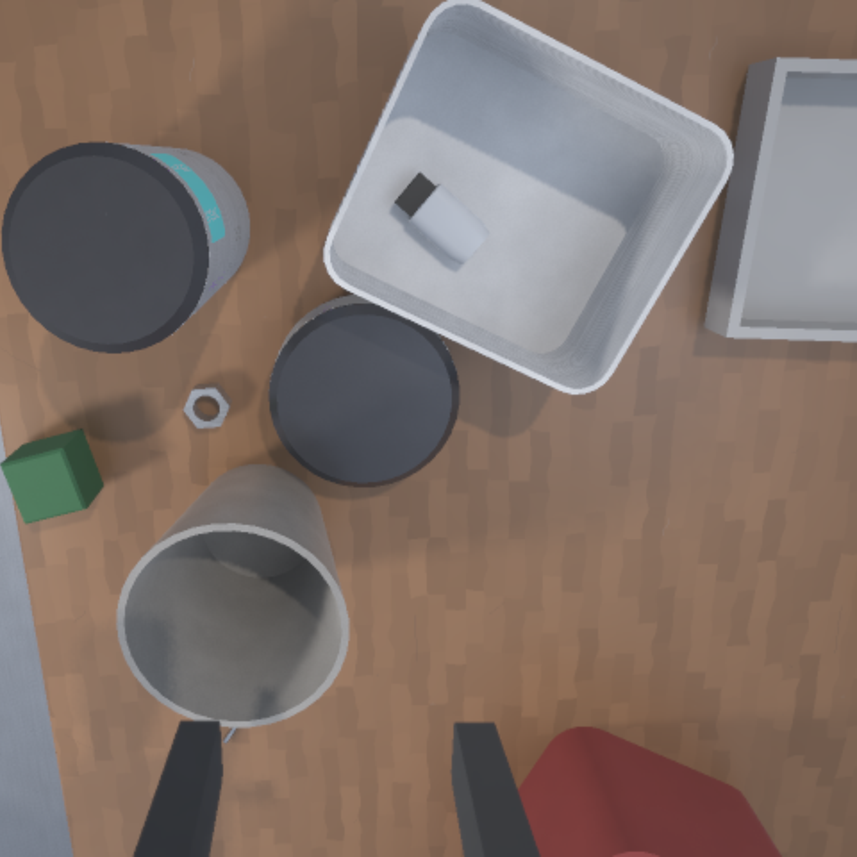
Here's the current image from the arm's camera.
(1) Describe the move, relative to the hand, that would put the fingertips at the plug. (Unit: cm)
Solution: Right: 4.5 centimeters, then up: 5.8 centimeters, then forward: 26.2 centimeters.
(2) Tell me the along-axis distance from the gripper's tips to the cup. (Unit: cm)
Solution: Approx. 24.6 centimeters.
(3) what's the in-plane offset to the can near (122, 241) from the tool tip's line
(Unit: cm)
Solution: Left: 6.7 centimeters, then up: 6.0 centimeters.
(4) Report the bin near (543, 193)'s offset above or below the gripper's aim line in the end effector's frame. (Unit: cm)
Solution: Up: 6.8 centimeters.
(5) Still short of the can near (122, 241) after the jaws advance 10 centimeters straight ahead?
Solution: Yep.
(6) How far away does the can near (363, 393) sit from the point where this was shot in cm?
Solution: Approx. 35.9 centimeters.
